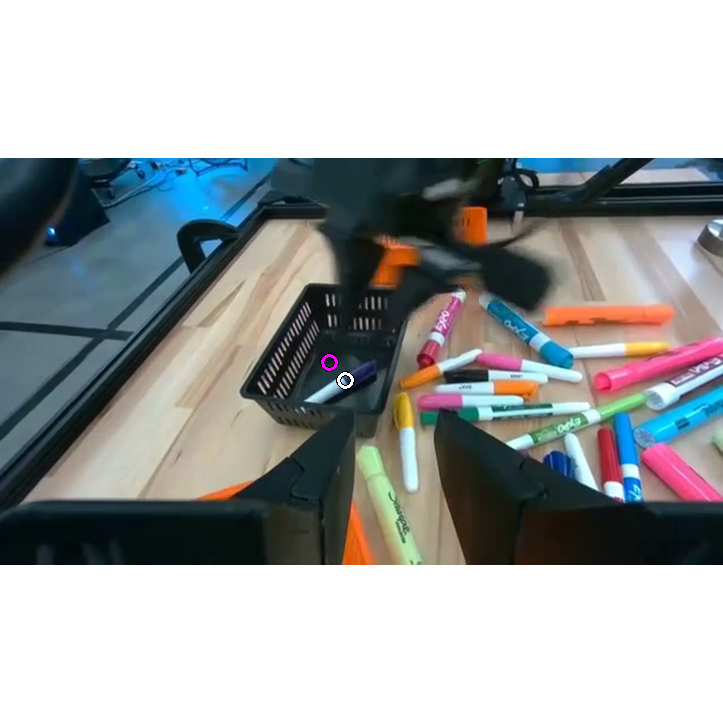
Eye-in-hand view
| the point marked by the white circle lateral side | Left |
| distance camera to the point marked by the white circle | 32 cm |
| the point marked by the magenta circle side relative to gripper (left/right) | Left |
